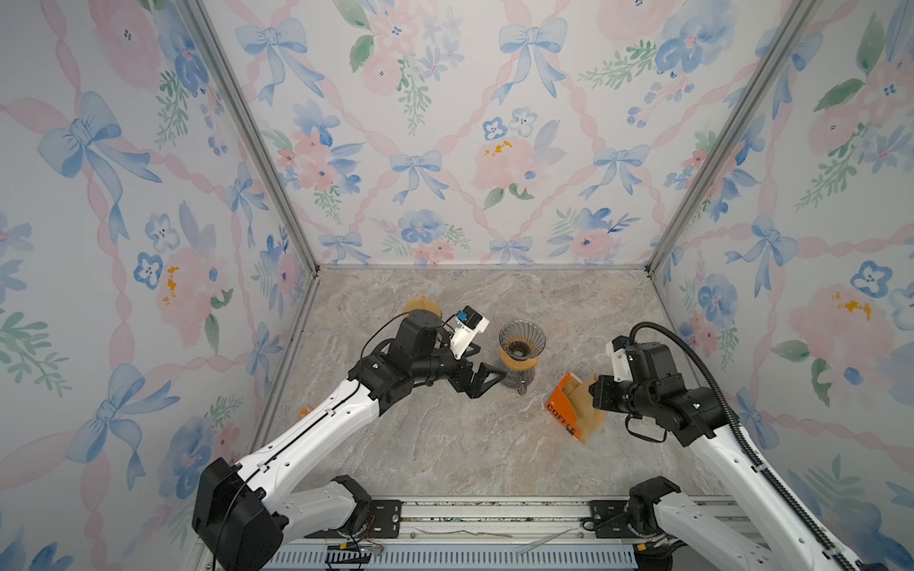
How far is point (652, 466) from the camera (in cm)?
83.2
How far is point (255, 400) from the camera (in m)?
0.95
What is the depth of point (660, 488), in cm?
66.7
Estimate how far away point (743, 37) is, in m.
0.78
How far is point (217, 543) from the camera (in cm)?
41.6
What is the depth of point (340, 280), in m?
1.21
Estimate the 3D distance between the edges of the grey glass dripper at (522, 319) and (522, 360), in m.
0.11
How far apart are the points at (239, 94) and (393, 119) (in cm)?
35.4
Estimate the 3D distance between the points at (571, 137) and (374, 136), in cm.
52.5
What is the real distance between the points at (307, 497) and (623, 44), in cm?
109.1
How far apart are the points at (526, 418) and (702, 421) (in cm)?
46.1
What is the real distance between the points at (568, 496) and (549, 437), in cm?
13.2
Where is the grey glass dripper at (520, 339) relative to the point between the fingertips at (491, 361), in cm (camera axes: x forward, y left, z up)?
17.9, -8.7, 2.7
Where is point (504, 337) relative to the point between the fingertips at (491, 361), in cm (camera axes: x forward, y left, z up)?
14.5, -4.4, 3.6
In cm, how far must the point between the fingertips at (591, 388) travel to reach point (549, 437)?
18.2
